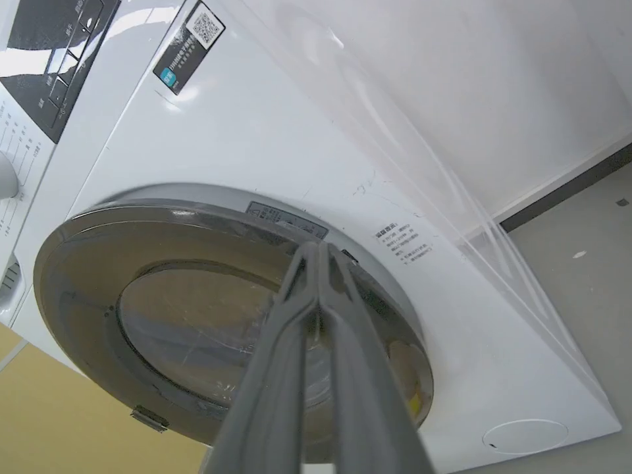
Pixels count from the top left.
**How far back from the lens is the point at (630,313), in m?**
0.534 m

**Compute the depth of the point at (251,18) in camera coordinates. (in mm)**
220 mm

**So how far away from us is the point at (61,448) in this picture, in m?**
0.849 m

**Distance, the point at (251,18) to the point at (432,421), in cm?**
52.6 cm

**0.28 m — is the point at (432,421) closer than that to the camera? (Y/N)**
N

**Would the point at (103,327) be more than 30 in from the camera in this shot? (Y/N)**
N

